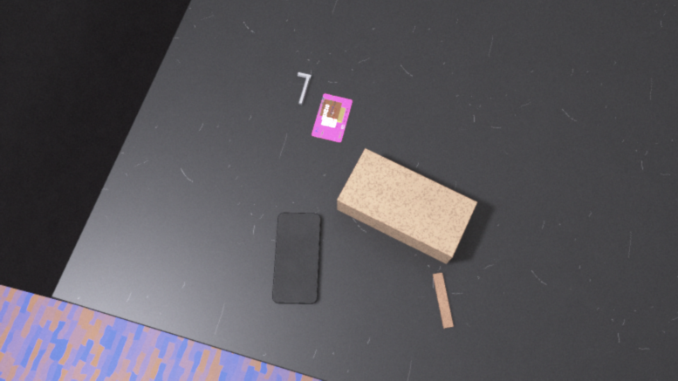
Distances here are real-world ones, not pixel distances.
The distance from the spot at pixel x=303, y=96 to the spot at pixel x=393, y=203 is 0.271 meters.
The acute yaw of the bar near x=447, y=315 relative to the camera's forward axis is 7 deg.
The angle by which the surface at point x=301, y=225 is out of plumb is 90 deg.
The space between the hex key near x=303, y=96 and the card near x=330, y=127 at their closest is 0.031 meters.
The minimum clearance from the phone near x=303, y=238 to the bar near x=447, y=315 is 0.187 meters.
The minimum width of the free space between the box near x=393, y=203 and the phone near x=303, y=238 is 0.031 meters.
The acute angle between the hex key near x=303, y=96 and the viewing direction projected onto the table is 16 deg.
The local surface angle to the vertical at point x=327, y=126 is 90 deg.
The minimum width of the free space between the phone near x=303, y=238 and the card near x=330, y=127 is 0.137 meters.
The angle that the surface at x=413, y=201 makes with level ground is 0 deg.
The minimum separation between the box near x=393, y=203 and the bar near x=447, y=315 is 0.017 meters.
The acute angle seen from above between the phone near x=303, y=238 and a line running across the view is 88 deg.
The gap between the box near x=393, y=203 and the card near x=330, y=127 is 0.054 meters.
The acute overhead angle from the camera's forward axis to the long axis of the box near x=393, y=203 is 61 deg.
